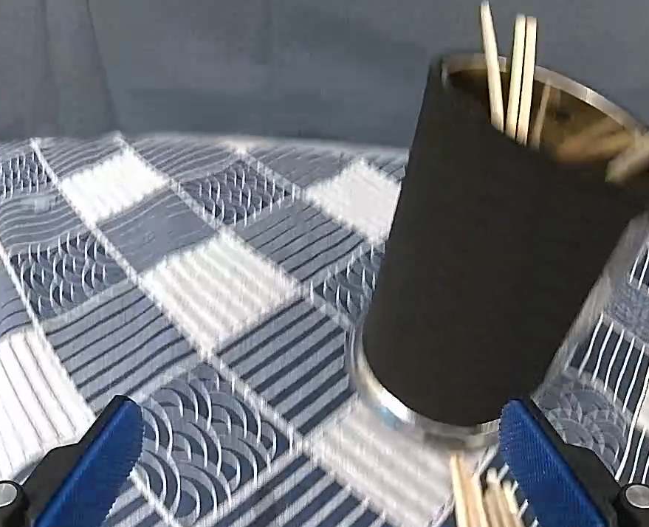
* **the point at (x=117, y=327) camera range:** 9.7 inches.
* **the point at (x=144, y=393) camera range:** 8.6 inches.
* **the point at (x=640, y=509) camera range:** 2.2 inches.
